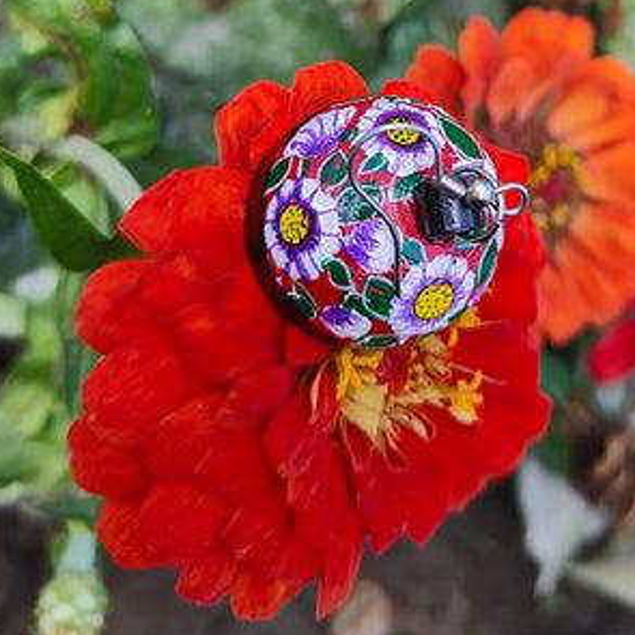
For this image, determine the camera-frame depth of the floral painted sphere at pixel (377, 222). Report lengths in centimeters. roughly 26.0 centimeters
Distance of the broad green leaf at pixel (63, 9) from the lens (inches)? roughly 12.4 inches
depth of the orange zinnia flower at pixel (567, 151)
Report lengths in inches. roughly 14.2 inches
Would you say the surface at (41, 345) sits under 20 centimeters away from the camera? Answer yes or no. no
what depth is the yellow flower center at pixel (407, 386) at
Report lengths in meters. roughly 0.283 meters
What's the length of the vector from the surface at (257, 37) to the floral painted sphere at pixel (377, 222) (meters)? roughly 0.128 meters
